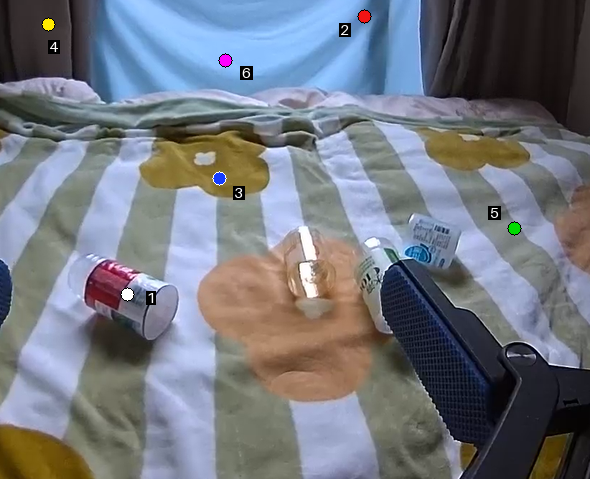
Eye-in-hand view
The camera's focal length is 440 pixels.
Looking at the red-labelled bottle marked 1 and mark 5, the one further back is mark 5.
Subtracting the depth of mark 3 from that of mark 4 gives 159 mm.
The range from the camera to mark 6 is 1280 mm.
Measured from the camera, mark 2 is 1292 mm away.
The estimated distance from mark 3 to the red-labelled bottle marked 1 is 375 mm.
